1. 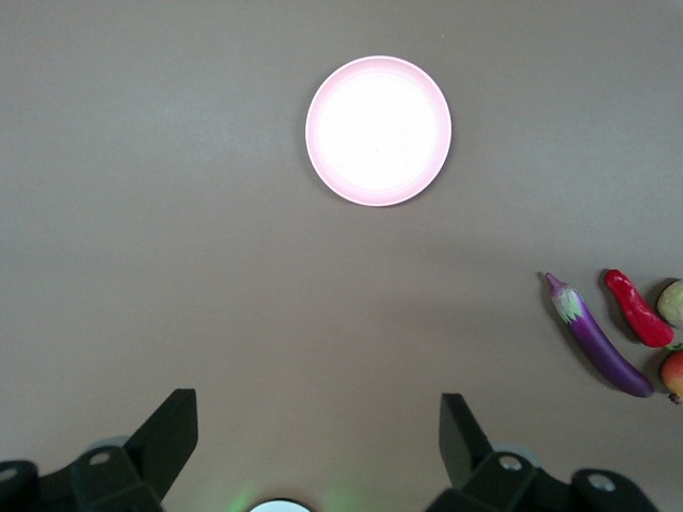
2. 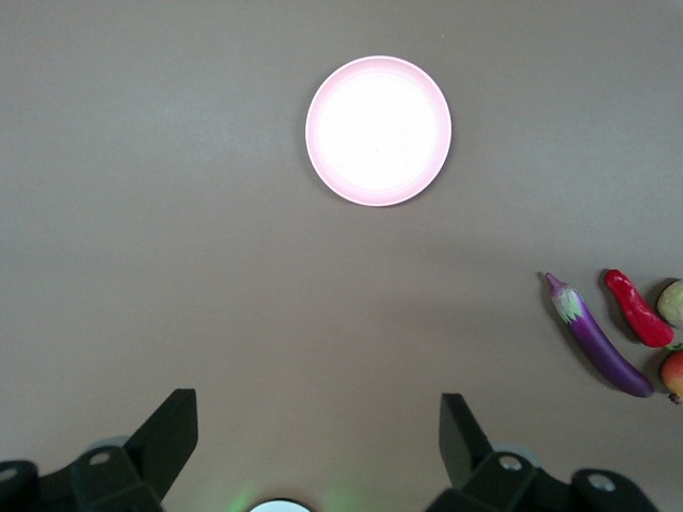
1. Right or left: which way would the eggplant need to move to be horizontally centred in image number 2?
left
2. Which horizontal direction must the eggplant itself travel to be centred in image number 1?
left
